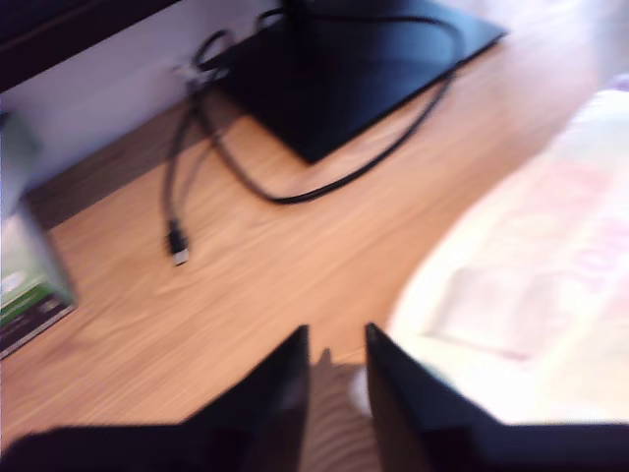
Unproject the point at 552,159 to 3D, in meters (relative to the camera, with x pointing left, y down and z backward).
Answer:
(-0.127, -0.045, -0.245)

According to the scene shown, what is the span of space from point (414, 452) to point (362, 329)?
0.424 feet

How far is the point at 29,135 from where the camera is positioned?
0.313 metres

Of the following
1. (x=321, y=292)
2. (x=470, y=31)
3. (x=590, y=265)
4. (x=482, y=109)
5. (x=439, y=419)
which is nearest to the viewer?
(x=439, y=419)

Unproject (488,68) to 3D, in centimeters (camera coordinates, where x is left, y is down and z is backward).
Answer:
(-11.7, -12.1, -31.1)

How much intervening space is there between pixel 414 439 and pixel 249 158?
25.8 cm

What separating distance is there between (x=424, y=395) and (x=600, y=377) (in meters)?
0.117

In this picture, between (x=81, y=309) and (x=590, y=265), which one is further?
(x=81, y=309)

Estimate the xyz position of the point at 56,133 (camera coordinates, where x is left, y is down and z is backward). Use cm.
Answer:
(20.0, -8.2, -33.8)

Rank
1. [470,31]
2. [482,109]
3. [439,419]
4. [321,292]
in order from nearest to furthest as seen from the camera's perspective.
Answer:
[439,419], [321,292], [482,109], [470,31]

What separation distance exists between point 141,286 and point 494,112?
242mm

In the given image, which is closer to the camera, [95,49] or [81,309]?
[81,309]

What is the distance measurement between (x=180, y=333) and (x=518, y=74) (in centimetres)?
27.0

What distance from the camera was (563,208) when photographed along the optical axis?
0.720 feet

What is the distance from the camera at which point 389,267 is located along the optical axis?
0.229 meters

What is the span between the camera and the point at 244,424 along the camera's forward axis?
0.258 feet

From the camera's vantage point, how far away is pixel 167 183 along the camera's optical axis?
0.316 m

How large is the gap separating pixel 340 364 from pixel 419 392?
117mm

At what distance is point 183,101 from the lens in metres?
0.382

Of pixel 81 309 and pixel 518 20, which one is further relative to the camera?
pixel 518 20

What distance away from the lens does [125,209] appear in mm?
309

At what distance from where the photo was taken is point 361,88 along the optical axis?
31.9 centimetres

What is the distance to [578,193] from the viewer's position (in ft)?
0.740
